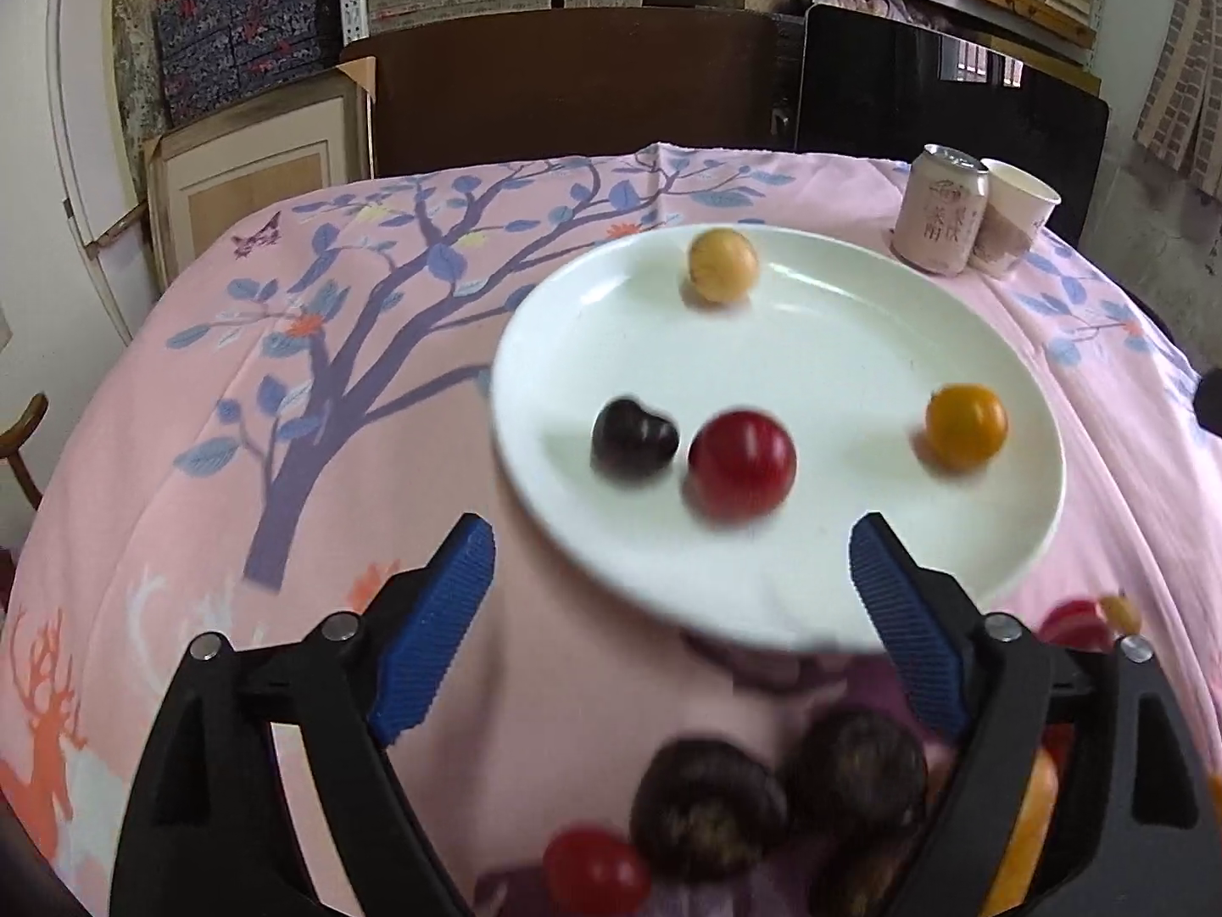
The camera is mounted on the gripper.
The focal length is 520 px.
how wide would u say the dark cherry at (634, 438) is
3.2 cm
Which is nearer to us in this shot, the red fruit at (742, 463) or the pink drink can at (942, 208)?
the red fruit
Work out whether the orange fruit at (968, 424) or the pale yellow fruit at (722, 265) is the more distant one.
the pale yellow fruit
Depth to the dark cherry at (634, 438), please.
18.7 cm
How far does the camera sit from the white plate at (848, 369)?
25.9 cm
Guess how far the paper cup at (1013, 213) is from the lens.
32.3 cm
